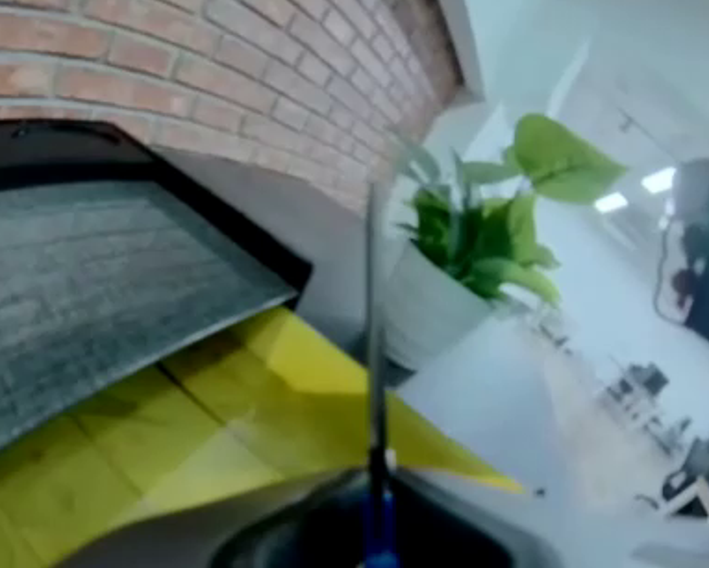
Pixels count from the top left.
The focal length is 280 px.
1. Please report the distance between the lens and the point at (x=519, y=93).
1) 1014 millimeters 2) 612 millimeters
1
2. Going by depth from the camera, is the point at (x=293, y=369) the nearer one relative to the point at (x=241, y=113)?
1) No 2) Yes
2
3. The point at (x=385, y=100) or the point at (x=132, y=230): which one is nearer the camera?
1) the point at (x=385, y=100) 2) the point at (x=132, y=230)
2
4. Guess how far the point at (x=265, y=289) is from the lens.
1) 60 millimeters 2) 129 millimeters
2
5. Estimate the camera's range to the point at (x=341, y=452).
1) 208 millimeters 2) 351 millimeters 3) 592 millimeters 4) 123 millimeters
4
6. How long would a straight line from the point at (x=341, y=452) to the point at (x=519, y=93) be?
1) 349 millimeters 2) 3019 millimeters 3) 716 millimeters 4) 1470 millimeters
4
